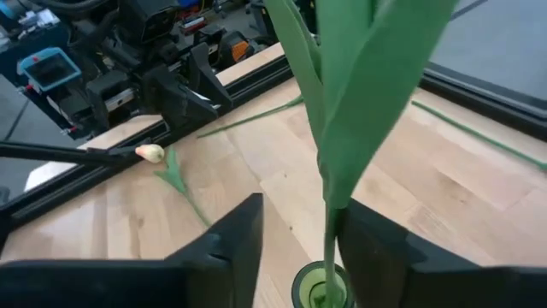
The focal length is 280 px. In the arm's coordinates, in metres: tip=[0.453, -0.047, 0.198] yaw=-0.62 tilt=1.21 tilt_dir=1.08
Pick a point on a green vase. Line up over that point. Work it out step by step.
Green vase: pixel (308, 291)
Going straight down, the gripper lands: below the image
Offset right in the image ≈ -0.016 m
Offset up in the image ≈ -0.003 m
Image right, in the arm's axes = (cos(yaw), sin(yaw)) = (cos(-0.62), sin(-0.62)) = (0.814, -0.581)
Image up, in the arm's axes = (-sin(yaw), cos(yaw)) = (0.581, 0.814)
Move = offset right × image right + offset up × image up = -0.016 × (0.814, -0.581) + (-0.003) × (0.581, 0.814) = (-0.015, 0.007) m
Goal = tip + move = (0.453, -0.047) + (-0.015, 0.007) = (0.438, -0.040) m
Distance to move = √((-0.015)² + 0.007²) = 0.017 m
Lined up to begin with (within 0.02 m)? 0.017 < 0.02, so yes
